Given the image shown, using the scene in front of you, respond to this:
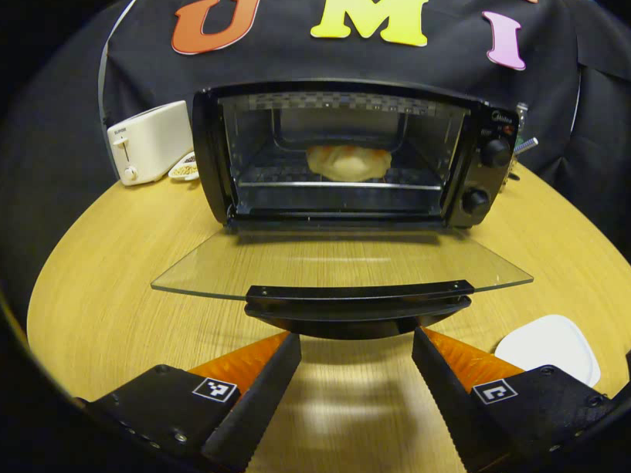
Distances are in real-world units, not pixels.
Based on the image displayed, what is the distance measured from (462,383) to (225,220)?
277 millimetres

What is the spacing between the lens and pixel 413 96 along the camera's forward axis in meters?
0.175

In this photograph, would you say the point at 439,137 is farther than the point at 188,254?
No

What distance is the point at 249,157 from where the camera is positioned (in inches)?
11.09

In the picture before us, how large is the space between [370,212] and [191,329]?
232 millimetres

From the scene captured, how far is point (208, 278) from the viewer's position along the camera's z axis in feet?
0.797

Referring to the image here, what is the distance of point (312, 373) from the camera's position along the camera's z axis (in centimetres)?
16.3

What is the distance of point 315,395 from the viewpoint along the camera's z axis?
5.83 inches

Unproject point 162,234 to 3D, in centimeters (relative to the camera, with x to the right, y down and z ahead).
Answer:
(-21.9, 0.0, 30.2)

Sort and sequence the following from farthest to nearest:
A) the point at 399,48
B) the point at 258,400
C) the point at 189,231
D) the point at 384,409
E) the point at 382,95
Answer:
the point at 399,48 → the point at 189,231 → the point at 382,95 → the point at 384,409 → the point at 258,400

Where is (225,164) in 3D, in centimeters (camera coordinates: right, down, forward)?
(-9.7, -8.2, 23.7)

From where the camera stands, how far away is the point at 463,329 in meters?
0.177

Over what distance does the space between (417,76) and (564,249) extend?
60.6 cm

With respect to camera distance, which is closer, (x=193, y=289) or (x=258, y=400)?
(x=258, y=400)

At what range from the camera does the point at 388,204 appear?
26.5cm

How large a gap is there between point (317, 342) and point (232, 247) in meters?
0.159

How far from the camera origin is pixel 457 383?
0.232 ft

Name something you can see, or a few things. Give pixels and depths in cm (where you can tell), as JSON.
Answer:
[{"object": "white plate", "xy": [548, 346], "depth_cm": 13.1}, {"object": "table", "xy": [103, 269]}, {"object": "black door handle", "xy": [358, 302], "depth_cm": 12.0}, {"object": "white toaster", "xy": [148, 142]}, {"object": "electric oven", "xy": [351, 154], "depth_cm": 24.4}, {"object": "small dish", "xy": [185, 168], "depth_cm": 44.2}]
